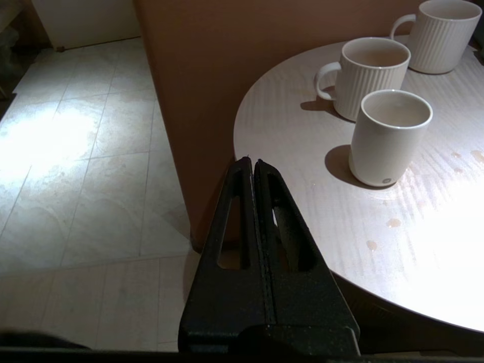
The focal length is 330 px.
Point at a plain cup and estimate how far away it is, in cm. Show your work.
Position in the image: (396, 114)
Endpoints: (362, 182), (405, 91)
Size in pixels = sqrt((405 - 362)^2 + (182 - 91)^2) = 101 px
Actual size: about 11.8 cm
Distance = focal length * actual size / size in pixels = 330 * 11.8 / 101 = 38.6 cm
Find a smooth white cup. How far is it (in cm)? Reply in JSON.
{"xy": [369, 68], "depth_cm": 44.1}
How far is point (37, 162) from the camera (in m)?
1.64
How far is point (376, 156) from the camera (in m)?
0.38
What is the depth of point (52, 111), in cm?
192.6
